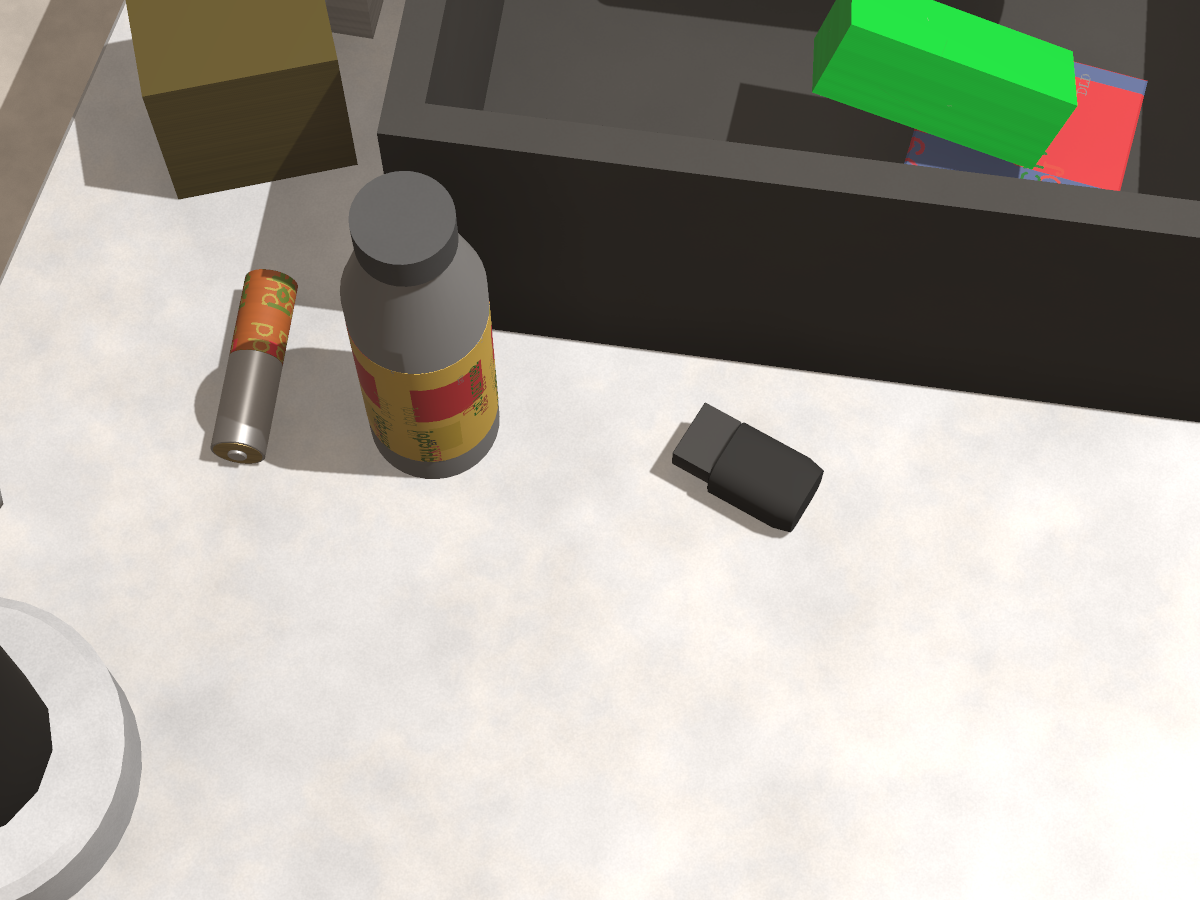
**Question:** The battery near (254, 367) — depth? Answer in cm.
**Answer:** 69.9 centimetres

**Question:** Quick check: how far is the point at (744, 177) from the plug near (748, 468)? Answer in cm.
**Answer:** 11.2 centimetres

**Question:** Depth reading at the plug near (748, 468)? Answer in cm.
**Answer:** 68.3 centimetres

